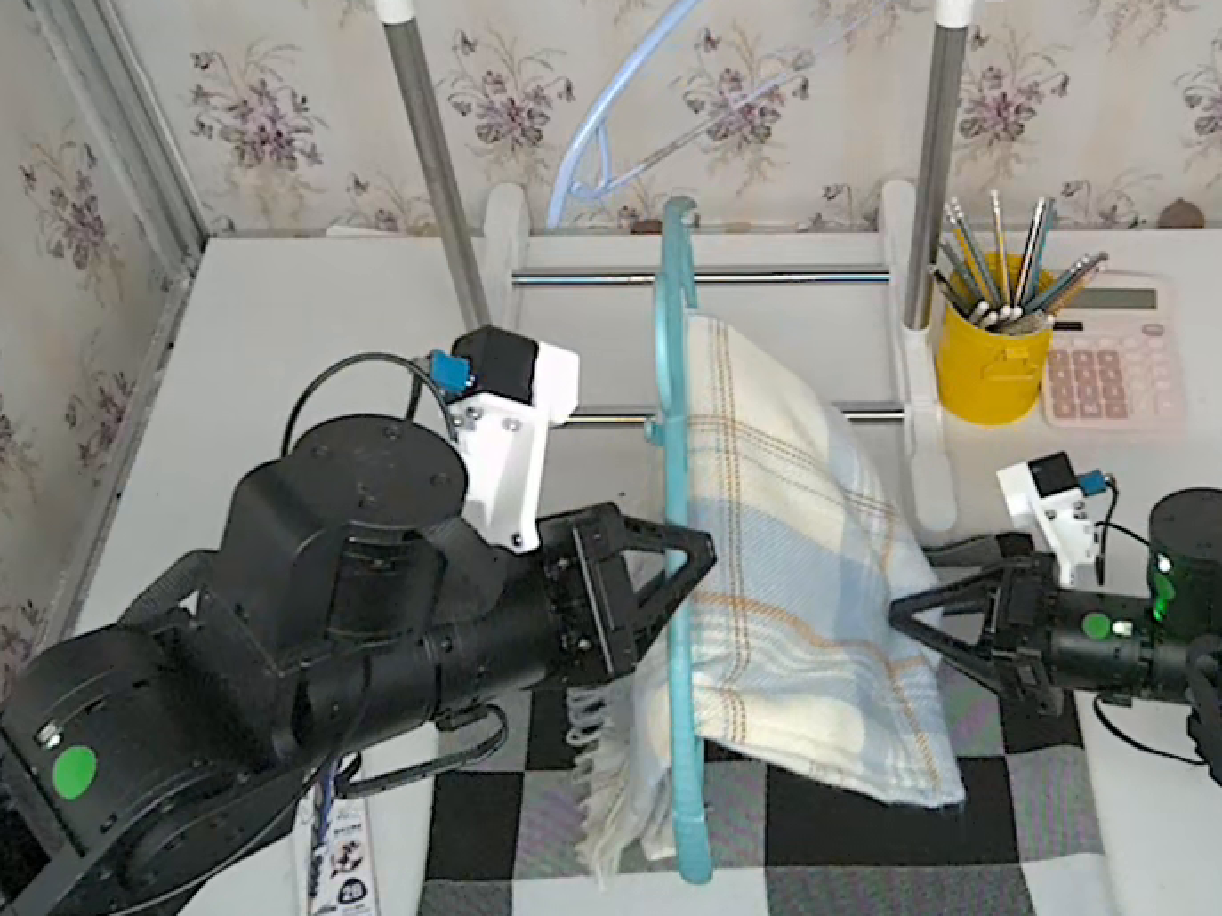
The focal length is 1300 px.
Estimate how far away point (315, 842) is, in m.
0.851
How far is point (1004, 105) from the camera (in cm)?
118.5
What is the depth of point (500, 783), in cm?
87.8
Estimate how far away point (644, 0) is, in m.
1.095
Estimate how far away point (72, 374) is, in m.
1.087
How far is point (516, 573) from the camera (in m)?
0.501
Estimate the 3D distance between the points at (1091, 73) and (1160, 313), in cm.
22.2
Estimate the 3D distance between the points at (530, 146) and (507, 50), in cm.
10.1
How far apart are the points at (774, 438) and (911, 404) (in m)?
0.351
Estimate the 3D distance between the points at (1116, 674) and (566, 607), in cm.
35.6
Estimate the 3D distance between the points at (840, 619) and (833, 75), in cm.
56.9
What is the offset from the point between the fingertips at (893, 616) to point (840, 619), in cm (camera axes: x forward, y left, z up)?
-5.2, 3.6, 0.8
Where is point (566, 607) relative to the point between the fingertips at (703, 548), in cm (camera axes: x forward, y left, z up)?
-9.0, 4.8, -0.9
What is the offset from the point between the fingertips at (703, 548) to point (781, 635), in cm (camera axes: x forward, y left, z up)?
8.5, -3.7, -5.8
